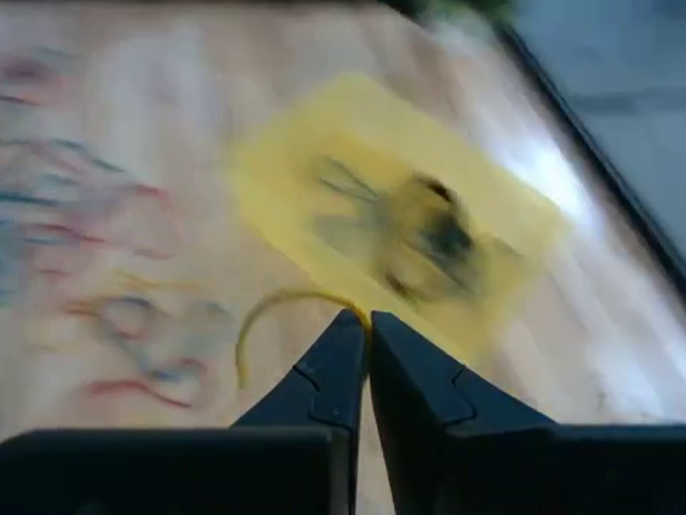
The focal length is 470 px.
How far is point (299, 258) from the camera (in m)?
0.40
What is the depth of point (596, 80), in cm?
225.4
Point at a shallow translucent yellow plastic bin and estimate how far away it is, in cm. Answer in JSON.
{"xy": [329, 169], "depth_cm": 47.3}
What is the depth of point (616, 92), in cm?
223.5
